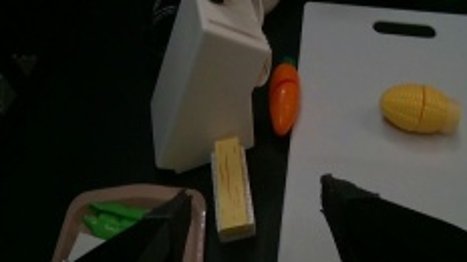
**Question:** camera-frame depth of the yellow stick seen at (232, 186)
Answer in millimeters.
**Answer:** 301 millimeters.

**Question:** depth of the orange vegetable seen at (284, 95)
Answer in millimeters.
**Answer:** 350 millimeters.

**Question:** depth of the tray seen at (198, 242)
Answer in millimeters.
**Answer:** 300 millimeters.

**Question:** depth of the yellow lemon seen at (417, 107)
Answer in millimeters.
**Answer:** 324 millimeters.

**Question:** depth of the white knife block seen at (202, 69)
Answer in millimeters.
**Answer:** 266 millimeters.

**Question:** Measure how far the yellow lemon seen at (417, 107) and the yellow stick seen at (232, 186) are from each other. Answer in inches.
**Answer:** 7.9 inches.

